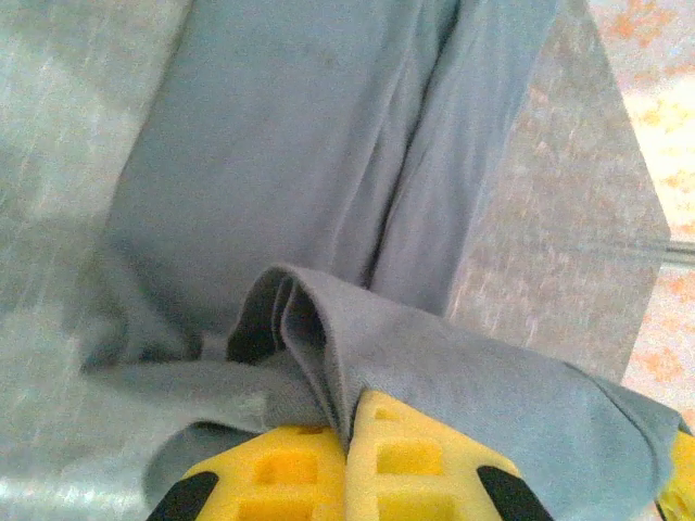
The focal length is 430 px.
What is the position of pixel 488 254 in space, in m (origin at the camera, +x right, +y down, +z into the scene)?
(0.128, -0.006, 0.375)

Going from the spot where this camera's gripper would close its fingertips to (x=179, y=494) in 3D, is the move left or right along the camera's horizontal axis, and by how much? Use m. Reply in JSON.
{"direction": "left", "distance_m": 0.024}

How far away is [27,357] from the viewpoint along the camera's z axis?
0.17 meters

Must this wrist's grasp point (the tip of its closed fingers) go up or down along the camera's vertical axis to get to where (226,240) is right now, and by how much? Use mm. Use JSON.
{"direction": "up", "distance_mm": 46}

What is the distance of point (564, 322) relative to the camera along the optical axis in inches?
19.67

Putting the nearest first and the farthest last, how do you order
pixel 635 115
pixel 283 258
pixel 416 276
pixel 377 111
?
pixel 283 258
pixel 377 111
pixel 416 276
pixel 635 115

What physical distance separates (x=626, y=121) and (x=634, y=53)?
0.319 ft

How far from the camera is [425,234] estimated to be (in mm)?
315

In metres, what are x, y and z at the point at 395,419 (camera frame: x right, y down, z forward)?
(0.010, 0.030, 0.081)

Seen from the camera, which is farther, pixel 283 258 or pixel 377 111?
pixel 377 111

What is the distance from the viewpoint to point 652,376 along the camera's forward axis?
0.70 m

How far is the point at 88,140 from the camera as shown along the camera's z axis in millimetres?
176

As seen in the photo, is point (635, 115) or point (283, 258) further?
point (635, 115)

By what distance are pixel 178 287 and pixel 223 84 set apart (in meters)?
0.10

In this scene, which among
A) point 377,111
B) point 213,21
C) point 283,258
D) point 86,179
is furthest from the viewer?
point 377,111

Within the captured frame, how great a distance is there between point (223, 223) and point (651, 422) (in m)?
0.23

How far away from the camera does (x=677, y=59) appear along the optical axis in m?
0.43

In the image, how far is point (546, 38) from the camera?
0.38 meters

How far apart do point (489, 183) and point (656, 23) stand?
0.25 m

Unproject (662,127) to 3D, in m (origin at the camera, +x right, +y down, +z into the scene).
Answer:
(0.394, -0.165, 0.520)

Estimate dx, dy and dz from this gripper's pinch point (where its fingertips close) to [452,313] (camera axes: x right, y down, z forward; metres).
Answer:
(0.090, 0.008, 0.261)

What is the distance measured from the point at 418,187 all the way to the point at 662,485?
0.21 m

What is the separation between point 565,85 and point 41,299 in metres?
0.46

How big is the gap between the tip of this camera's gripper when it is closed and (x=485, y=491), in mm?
41

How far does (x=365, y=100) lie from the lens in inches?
10.35

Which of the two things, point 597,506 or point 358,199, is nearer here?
point 597,506

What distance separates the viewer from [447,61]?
0.996ft
